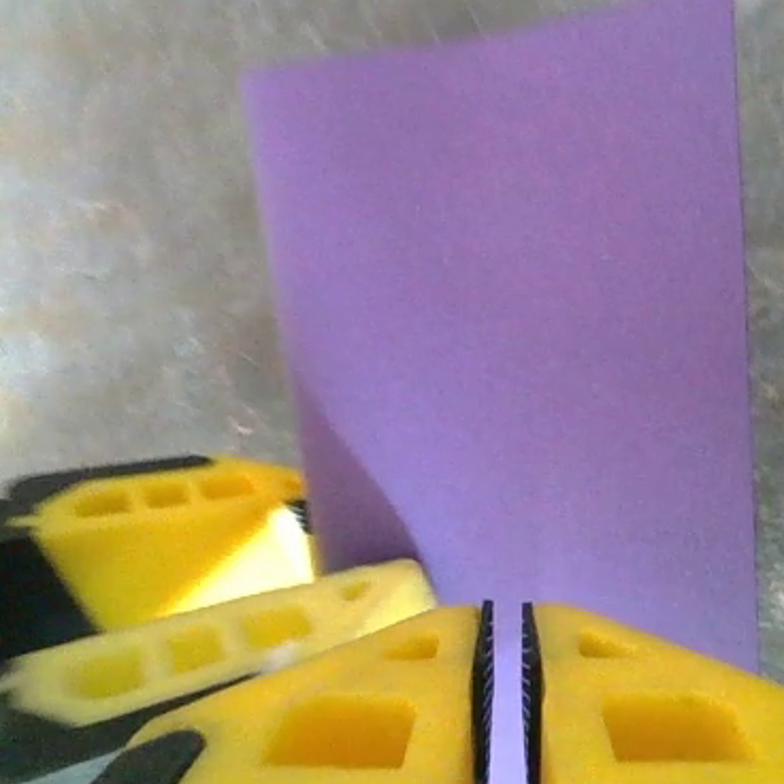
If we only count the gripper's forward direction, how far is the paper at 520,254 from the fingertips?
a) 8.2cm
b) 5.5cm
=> b
